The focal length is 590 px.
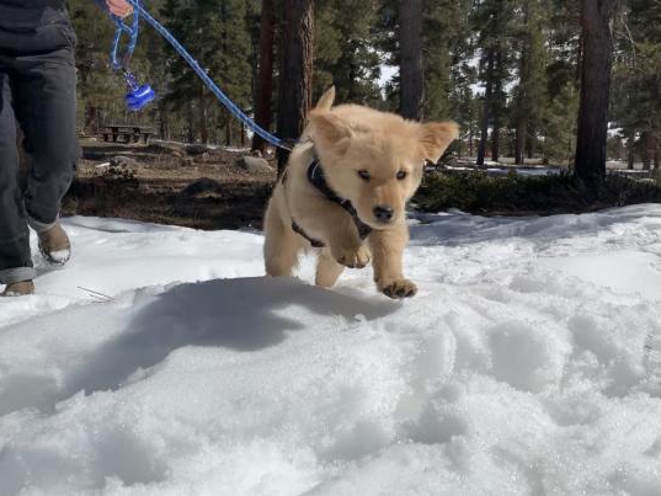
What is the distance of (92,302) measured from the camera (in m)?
2.59

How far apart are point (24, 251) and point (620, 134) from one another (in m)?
41.5

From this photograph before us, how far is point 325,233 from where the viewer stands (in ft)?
8.02

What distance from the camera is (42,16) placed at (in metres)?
2.94

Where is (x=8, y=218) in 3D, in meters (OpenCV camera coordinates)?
(-1.62, -0.15, 2.97)

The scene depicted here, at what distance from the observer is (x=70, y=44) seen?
311 centimetres

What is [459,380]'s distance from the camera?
166 cm

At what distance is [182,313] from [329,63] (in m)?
23.0

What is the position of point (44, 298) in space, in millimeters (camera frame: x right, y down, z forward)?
(-1391, 246, 2888)

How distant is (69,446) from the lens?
53.2 inches

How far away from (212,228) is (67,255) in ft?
9.04

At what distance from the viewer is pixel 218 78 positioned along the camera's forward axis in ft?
105

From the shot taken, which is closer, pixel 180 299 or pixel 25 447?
pixel 25 447

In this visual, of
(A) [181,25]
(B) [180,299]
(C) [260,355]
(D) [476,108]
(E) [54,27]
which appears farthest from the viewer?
(D) [476,108]

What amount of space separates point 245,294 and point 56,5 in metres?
1.91

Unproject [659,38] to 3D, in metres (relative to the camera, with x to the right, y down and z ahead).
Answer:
(14.99, -9.55, 27.14)

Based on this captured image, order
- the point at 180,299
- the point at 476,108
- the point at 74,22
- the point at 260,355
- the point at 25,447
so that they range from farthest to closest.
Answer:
the point at 476,108, the point at 74,22, the point at 180,299, the point at 260,355, the point at 25,447

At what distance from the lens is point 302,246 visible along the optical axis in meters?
2.99

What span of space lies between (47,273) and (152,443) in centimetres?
243

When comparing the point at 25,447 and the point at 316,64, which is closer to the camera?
the point at 25,447

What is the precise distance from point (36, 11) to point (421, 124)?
1972 mm

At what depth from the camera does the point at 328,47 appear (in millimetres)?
18968

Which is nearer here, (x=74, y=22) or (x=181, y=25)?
(x=74, y=22)
